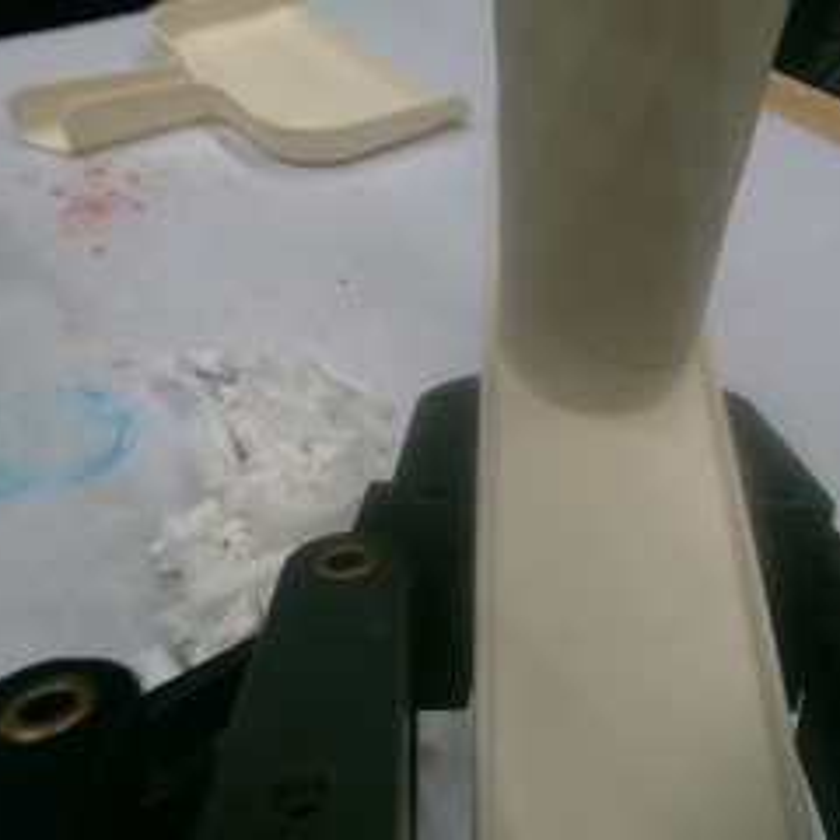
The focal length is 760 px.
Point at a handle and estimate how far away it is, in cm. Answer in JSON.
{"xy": [78, 113], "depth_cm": 33.1}
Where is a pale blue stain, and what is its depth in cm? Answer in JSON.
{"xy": [50, 439], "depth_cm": 23.3}
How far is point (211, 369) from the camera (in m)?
0.256
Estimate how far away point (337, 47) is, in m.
0.431
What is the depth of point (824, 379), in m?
0.279
